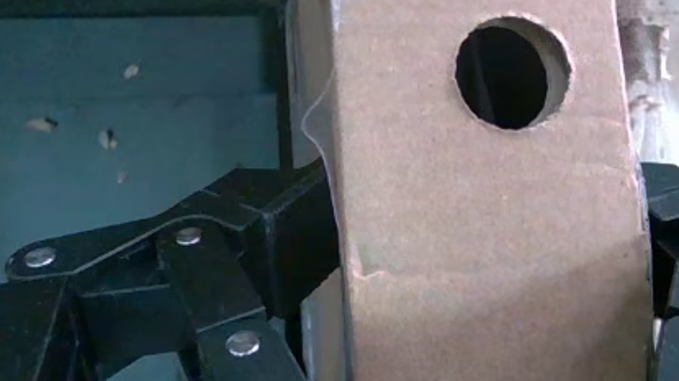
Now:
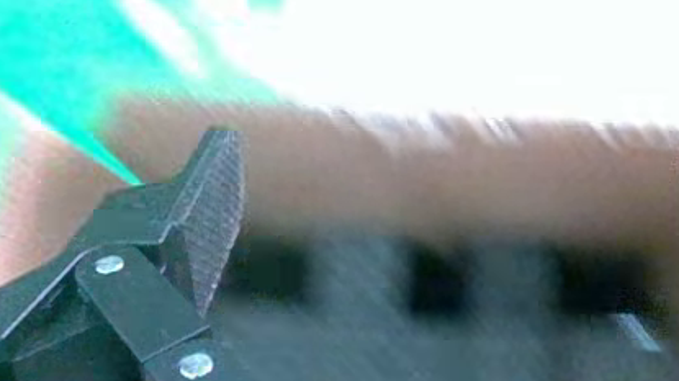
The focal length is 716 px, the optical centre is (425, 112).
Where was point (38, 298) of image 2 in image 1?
on the gripper
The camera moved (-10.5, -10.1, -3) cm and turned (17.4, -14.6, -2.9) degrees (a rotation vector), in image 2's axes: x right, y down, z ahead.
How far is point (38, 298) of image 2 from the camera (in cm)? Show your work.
Same point in image 1: it moves with the camera, so can't triangulate
Estimated depth ≈ 9.6 cm
